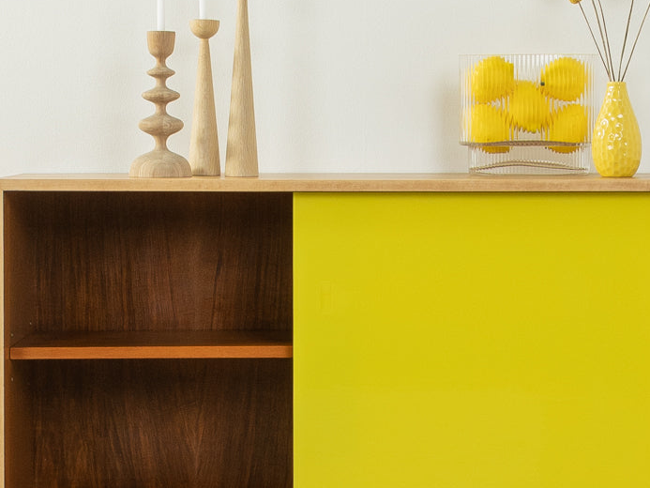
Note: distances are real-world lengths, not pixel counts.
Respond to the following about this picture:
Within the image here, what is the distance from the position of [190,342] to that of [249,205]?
0.34 meters

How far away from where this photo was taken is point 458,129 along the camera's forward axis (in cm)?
237

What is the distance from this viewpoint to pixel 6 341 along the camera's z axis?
210cm

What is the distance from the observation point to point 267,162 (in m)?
2.39

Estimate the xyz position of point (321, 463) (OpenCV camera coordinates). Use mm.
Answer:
(-7, 400, 2077)

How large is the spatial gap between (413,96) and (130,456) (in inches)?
37.7

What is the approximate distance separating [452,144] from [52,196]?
0.82 metres

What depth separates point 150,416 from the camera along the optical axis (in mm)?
2407

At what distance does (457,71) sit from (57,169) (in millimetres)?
853

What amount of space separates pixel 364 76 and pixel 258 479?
87 cm

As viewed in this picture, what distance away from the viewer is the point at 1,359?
6.86ft

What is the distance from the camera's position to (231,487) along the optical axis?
240 centimetres

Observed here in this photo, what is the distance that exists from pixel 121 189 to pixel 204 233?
361 mm

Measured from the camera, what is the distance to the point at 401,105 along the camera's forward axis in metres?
2.37

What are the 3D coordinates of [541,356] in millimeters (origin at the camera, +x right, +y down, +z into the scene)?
(393, 203, 2057)

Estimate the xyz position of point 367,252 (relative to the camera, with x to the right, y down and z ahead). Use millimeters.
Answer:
(77, 16, 2066)

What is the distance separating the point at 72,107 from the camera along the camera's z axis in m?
2.40

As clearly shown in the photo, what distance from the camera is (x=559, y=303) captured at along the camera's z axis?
6.75ft
